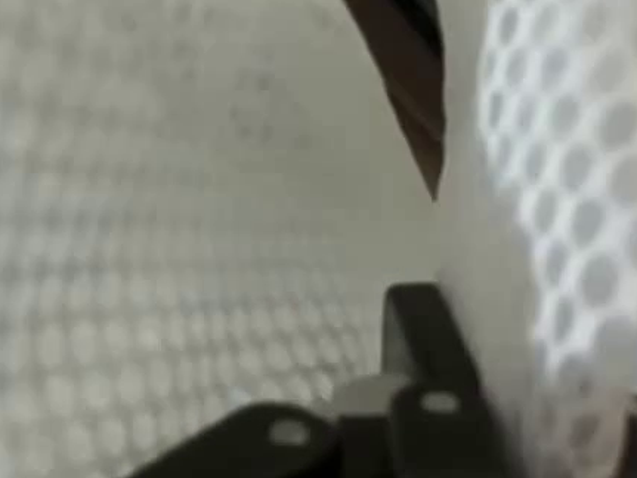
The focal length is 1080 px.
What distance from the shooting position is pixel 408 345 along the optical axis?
147mm

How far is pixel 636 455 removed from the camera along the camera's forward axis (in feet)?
0.392

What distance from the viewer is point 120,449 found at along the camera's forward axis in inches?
6.68

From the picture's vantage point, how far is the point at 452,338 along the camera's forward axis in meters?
0.150

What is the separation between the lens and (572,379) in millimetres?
126
